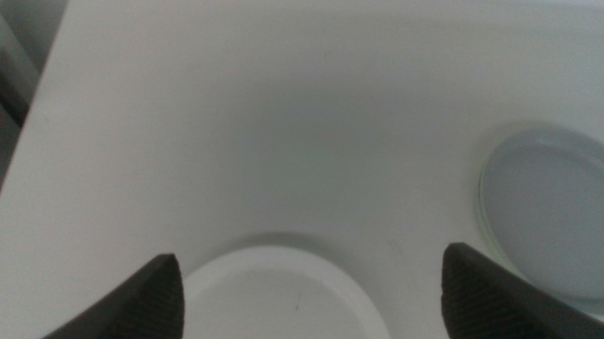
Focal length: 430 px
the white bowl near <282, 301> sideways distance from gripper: Left: 19 mm.
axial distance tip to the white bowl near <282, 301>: 187 mm.
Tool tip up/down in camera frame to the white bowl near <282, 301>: Down.
